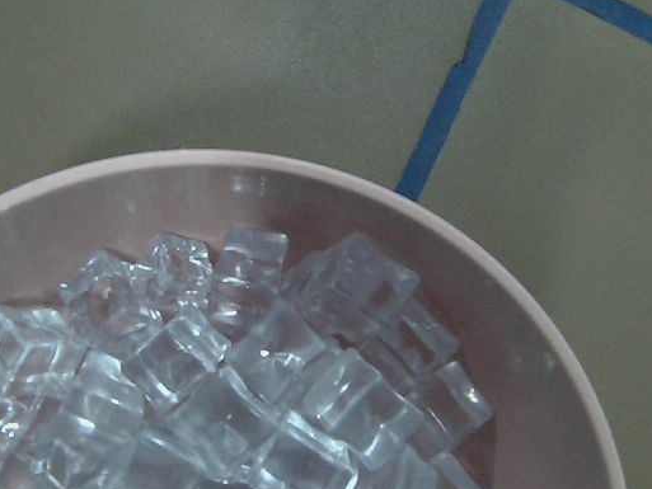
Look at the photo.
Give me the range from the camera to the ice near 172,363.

17.7 centimeters

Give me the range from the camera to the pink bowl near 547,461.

15.6 centimeters

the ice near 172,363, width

2.0 centimeters

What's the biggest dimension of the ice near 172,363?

2.8 centimeters

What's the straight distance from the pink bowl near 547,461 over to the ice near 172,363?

10.7 centimeters

